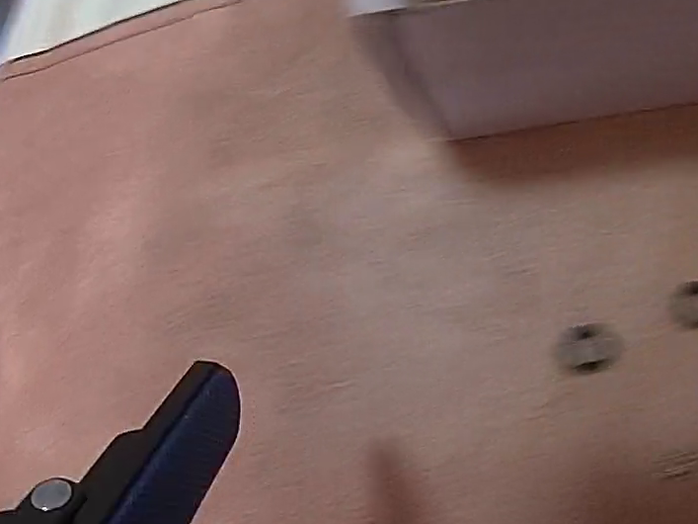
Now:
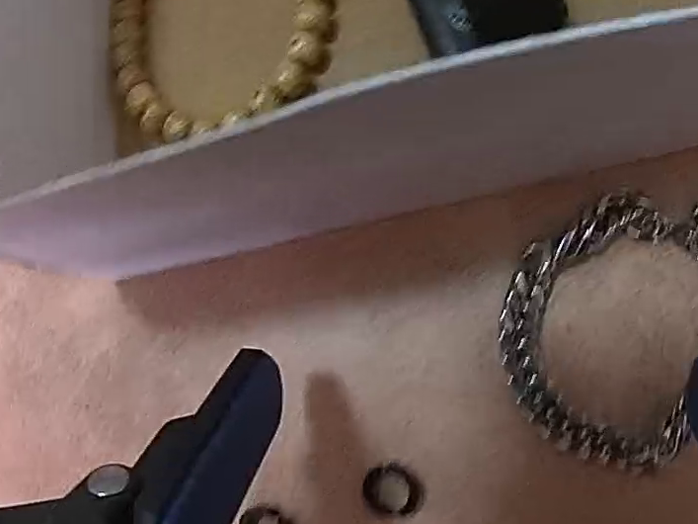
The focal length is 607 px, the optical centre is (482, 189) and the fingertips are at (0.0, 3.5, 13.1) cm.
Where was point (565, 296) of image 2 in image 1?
out of view
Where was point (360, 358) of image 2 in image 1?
[668, 203]
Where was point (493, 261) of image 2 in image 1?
out of view
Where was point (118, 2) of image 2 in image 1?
out of view
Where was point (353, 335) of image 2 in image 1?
[661, 187]
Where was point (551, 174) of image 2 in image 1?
out of view
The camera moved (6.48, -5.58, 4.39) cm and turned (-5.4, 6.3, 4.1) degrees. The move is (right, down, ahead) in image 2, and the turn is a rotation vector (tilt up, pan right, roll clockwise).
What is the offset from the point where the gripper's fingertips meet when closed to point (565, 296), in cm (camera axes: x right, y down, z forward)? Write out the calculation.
Same point in image 1: out of view, so can't triangulate
Depth by eye: about 13.7 cm
Right of the camera = (x - centre x) * depth / focal length = (565 - 482) * 13.7 / 607 = 1.9 cm
Down from the camera = (y - centre y) * depth / focal length = (296 - 189) * 13.7 / 607 = 2.4 cm
Offset = (right, down, depth) - fingertips = (1.9, 2.4, 13.7) - (0.0, 3.5, 13.1) = (1.9, -1.1, 0.6) cm
Between the fingers? maybe
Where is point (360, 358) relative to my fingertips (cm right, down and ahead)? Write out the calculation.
Same point in image 1: (668, 203)
Lens distortion: small
With the camera's turn undone = (668, 203) rotated by (5.4, -6.3, -4.1) degrees = (596, 135)
Parallax in x = 596 - 360 = 236 px
Pixels from centre = 596 - 482 = 114 px
Depth = (focal length * move right - pixels from centre * move ahead) / parallax = (607 * 6.48 - 114 * 4.39) / 236 = (3933.36 - 500.46) / 236 = 3432.9 / 236 = 14.5 cm
Right of the camera: about -3.0 cm
Down from the camera: about 4.2 cm
Offset = (right, down, depth) - fingertips = (-3.0, 4.2, 14.5) - (0.0, 3.5, 13.1) = (-3.0, 0.7, 1.4) cm
Between the fingers? maybe
